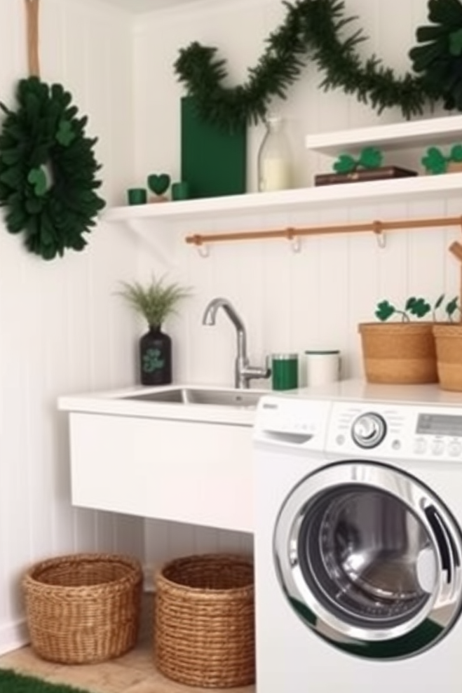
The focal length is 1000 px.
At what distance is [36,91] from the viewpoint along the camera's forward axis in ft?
11.1

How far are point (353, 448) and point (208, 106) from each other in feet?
5.55

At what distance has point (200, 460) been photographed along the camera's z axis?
10.3 ft

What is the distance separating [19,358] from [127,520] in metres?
0.89

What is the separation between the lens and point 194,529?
389cm

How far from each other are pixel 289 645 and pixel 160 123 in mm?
2153

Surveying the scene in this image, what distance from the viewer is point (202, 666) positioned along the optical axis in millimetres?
3052

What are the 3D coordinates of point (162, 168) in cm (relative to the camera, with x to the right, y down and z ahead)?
(-26, -69, 391)

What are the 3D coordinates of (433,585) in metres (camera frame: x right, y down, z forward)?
(0.49, 0.57, 2.38)

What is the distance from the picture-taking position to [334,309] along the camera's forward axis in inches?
139

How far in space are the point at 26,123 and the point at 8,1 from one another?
16.4 inches

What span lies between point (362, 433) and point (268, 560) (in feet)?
1.46

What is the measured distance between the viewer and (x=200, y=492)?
313cm

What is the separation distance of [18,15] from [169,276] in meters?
1.08

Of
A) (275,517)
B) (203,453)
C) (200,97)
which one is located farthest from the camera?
(200,97)

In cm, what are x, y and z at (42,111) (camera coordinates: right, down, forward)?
(-63, -78, 337)

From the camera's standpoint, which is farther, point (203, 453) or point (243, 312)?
point (243, 312)

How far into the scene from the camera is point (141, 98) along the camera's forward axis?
3.96 m

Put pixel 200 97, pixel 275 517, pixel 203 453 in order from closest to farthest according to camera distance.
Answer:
pixel 275 517
pixel 203 453
pixel 200 97

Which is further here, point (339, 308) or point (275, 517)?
point (339, 308)

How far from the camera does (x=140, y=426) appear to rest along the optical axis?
3260 mm

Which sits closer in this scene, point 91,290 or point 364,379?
point 364,379

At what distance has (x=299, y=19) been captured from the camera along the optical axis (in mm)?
3447
